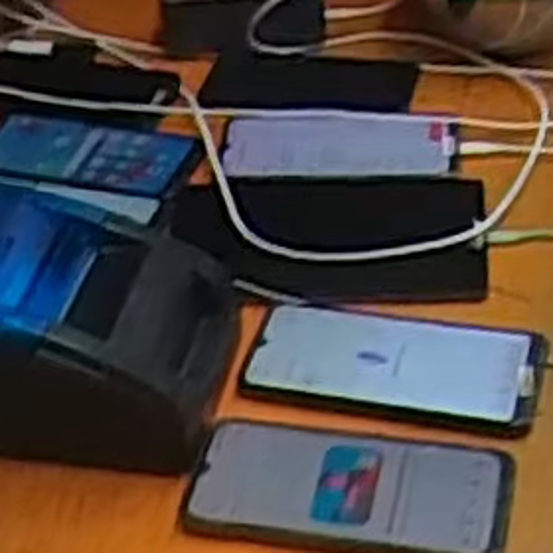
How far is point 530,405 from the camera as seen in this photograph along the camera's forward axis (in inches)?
30.70

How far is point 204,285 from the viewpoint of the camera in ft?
2.687

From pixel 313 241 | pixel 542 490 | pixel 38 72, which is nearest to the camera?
pixel 542 490

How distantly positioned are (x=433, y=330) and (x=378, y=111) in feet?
0.842

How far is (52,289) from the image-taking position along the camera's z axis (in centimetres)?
76.3

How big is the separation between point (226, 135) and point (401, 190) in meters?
0.140

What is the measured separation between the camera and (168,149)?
39.96 inches

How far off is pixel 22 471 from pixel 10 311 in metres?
0.098

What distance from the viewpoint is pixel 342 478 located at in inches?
29.15

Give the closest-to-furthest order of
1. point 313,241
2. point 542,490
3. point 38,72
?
point 542,490
point 313,241
point 38,72

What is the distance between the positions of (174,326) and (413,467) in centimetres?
15.6

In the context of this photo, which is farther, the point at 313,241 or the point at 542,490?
the point at 313,241

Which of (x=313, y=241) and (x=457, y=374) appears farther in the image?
(x=313, y=241)

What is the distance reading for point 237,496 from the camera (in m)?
0.732

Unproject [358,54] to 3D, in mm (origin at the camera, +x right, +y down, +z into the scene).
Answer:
(67, -182, 1136)

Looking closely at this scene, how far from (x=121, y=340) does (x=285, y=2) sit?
0.422 m

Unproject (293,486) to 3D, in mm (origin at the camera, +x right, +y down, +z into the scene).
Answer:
(9, 114, 739)

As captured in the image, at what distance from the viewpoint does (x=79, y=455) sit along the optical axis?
30.52 inches

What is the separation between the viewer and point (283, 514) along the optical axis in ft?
2.376

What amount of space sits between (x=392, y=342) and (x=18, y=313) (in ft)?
0.744

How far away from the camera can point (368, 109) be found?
3.405ft

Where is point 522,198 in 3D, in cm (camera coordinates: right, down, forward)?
(16.6, -5.2, 93.1)

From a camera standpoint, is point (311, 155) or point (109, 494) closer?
point (109, 494)
